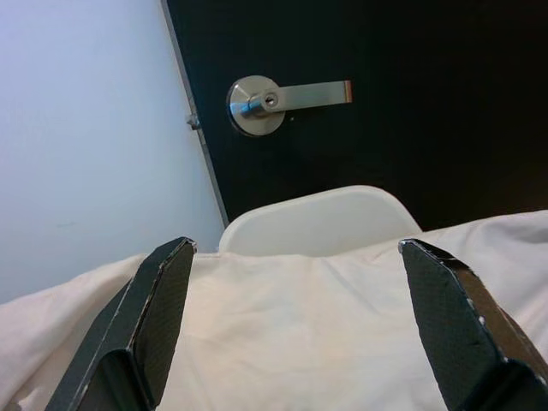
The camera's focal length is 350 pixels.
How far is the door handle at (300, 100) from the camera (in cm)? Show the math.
Real span ≈ 14.9 cm
Endpoints: (228, 108), (351, 96)
Span in the image = √((351 − 228)² + (108 − 96)²) = 124 px
Distance from the camera = focal length × real span / span in the image = 350 × 14.9 / 124 = 42.1 cm
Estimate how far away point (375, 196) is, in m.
0.410
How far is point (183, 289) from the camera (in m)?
0.098
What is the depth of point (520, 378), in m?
0.063
